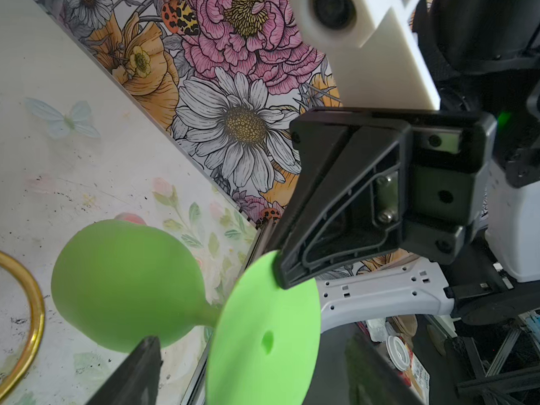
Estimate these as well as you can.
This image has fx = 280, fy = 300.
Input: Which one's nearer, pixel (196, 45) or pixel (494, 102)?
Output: Pixel (494, 102)
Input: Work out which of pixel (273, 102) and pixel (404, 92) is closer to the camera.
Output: Pixel (404, 92)
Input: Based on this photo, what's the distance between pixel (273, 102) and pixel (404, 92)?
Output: Roughly 51.7 centimetres
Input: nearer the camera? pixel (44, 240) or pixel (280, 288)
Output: Pixel (280, 288)
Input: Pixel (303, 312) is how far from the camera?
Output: Roughly 14.0 centimetres
